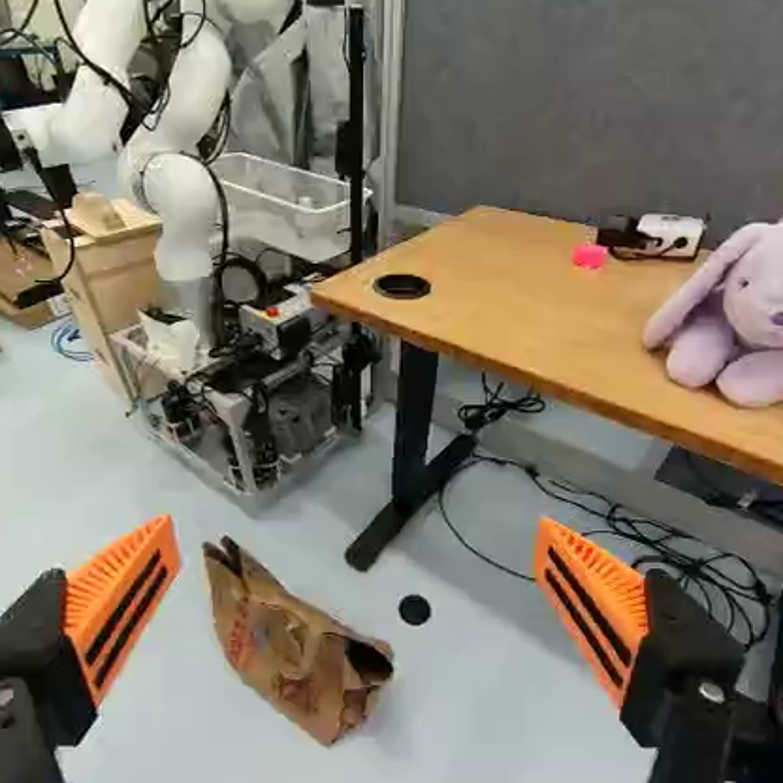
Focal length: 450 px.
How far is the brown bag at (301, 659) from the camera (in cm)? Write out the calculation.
True size ≈ 35.0 cm
Opposite edges: (209, 597), (371, 706)
Size in pixels = √((371 - 209)² + (706 - 597)²) = 195 px
Distance = focal length × true size / size in pixels = 450 × 35.0 / 195 = 80.8 cm
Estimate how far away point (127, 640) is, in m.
0.141
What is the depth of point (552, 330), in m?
0.599
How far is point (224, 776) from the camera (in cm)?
79.1
